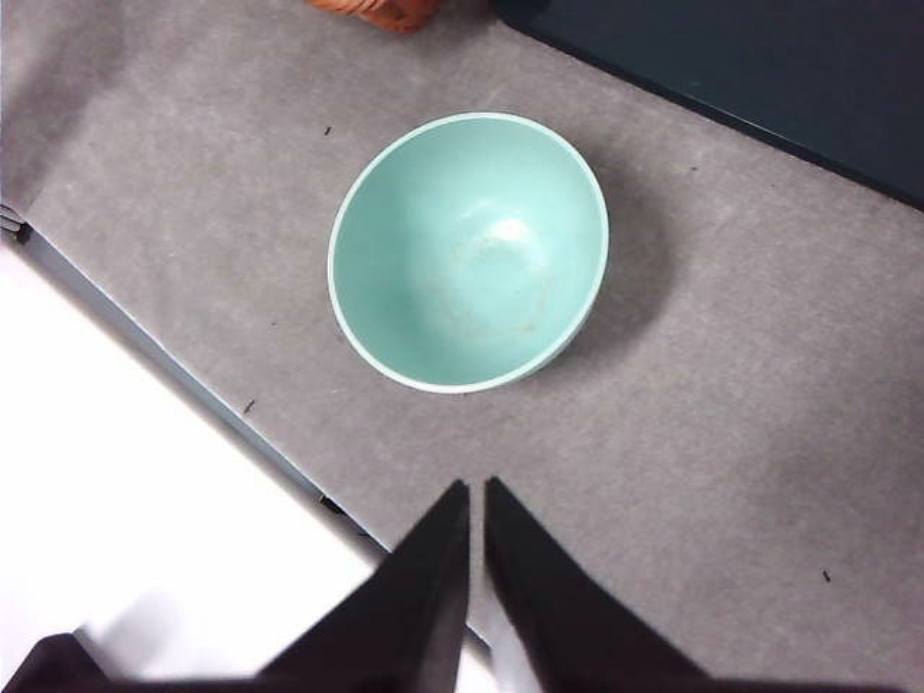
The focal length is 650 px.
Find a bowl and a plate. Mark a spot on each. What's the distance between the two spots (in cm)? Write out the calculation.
Bowl: pixel (469, 253), depth ≈ 31.9 cm
Plate: pixel (780, 72), depth ≈ 29.4 cm
Offset in the image plane ≈ 16.0 cm
Depth offset = 31.9 − 29.4 = 2.5 cm
Straight-line distance = √(offset in the image plane² + depth offset²) = √(16.0² + 2.5²) = 16.2 cm
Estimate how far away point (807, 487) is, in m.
0.259
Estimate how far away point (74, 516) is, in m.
0.357
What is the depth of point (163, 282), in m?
0.375
